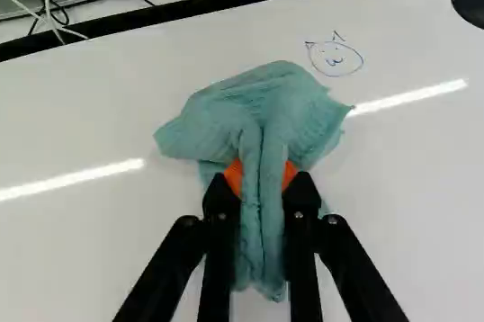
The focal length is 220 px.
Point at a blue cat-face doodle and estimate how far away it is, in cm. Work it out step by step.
Position in the image: (335, 58)
Edges: (311, 62), (357, 51)
Size in the image = √((357 − 311)² + (62 − 51)²) = 47 px
Actual size ≈ 6.0 cm
Distance = focal length × actual size / size in the image = 220 × 6.0 / 47 = 28.1 cm
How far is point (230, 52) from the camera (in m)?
0.27
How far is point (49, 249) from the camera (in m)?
0.18
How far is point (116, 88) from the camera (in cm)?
24.7
